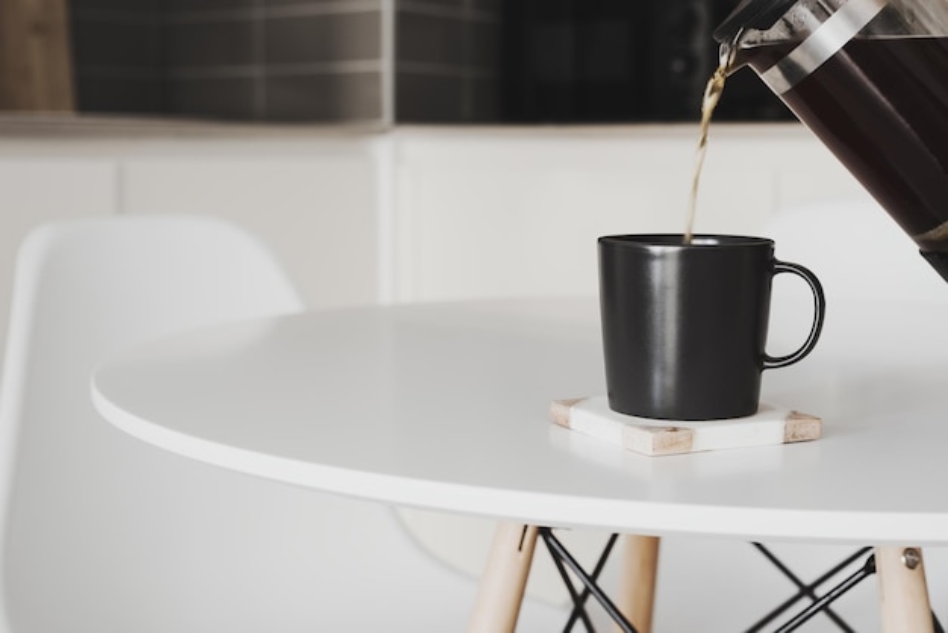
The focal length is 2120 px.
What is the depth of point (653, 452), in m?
1.01
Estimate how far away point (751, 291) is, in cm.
106.2
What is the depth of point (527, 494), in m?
0.94
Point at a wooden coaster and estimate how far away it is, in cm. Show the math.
Pixel: (683, 432)
Endpoints: (553, 420), (820, 432)
Span in the image = √((820 - 553)² + (432 - 420)²) = 267 px
True span ≈ 13.1 cm
Depth = focal length × true span / span in the image = 2120 × 13.1 / 267 = 104.0 cm
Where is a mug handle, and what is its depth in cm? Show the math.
Pixel: (817, 317)
Endpoints: (792, 364), (807, 268)
Span in the image = √((807 - 792)² + (364 - 268)²) = 97 px
True span ≈ 5.0 cm
Depth = focal length × true span / span in the image = 2120 × 5.0 / 97 = 109.3 cm
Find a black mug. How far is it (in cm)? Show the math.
Pixel: (692, 323)
Endpoints: (608, 356), (813, 274)
Span in the image = √((813 - 608)² + (356 - 274)²) = 221 px
True span ≈ 11.1 cm
Depth = focal length × true span / span in the image = 2120 × 11.1 / 221 = 106.5 cm
